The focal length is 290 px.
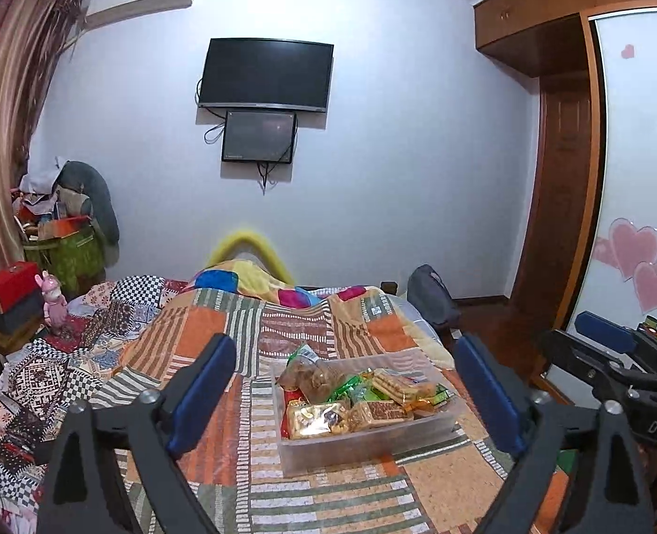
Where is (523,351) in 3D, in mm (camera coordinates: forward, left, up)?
(1537, -1274, -579)

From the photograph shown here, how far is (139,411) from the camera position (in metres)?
0.07

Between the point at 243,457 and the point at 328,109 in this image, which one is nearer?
the point at 243,457

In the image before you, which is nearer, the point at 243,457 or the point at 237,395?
the point at 243,457

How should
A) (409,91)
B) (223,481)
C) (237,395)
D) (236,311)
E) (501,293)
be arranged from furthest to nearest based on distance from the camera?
(501,293) → (409,91) → (236,311) → (237,395) → (223,481)

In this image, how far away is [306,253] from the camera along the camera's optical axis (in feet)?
5.73

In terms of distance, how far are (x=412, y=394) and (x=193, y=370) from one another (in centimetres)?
31.3

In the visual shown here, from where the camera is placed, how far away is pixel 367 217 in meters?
1.74

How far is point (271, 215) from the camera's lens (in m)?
1.63

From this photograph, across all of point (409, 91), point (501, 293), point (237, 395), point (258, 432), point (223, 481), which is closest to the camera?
point (223, 481)

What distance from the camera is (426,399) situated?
1.096 feet

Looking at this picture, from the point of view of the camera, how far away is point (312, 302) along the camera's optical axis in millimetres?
972

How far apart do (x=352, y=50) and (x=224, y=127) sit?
876 mm

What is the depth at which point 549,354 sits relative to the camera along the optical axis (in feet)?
0.39

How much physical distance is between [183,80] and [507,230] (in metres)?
2.51

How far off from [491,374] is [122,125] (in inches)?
76.69

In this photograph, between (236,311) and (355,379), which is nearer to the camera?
(355,379)

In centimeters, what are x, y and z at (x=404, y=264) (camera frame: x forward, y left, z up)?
(189.9, -51.1, 1.6)

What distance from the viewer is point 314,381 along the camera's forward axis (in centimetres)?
36.2

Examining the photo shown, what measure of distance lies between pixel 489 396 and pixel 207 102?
1.67 m

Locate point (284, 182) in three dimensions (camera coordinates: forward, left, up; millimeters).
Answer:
(1579, 252, 478)

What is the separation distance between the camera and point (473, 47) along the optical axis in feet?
4.72

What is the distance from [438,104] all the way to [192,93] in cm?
151.3
